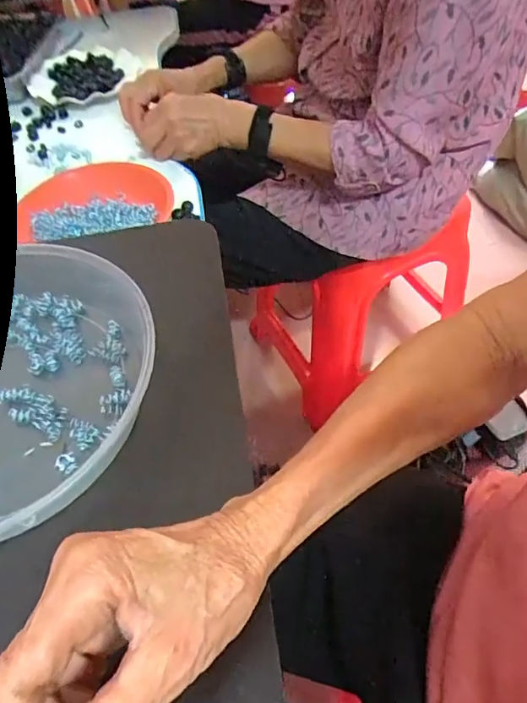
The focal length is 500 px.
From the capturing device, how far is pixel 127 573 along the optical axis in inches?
7.57

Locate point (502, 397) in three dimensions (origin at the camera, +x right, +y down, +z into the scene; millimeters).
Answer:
(154, 30, 319)

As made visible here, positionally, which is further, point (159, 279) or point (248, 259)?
point (248, 259)

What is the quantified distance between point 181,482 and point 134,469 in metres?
0.040

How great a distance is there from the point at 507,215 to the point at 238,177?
42.99 inches

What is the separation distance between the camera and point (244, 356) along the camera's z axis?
1.302 m

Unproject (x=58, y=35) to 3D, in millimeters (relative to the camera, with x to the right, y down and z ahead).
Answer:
(-405, -626, 981)

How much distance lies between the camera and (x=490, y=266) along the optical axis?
1369 mm

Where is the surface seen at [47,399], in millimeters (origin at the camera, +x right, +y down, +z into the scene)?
(-142, 31, 327)

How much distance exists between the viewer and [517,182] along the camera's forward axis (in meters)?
1.549

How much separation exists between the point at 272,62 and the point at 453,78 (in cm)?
37.0

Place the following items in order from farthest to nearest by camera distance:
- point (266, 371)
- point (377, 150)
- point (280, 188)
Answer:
1. point (266, 371)
2. point (280, 188)
3. point (377, 150)

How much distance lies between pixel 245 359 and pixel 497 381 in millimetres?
1008

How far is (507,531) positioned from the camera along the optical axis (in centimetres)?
27.9

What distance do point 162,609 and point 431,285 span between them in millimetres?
1068

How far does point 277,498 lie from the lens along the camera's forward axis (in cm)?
23.8

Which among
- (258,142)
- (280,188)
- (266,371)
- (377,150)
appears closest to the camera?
(377,150)

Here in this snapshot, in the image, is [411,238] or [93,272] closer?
[93,272]

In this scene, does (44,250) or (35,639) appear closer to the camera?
(35,639)

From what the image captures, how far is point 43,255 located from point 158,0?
3.238 feet

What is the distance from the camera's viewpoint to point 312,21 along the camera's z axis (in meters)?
0.778

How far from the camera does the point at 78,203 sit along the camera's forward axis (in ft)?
2.107

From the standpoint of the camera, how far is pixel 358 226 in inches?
27.96
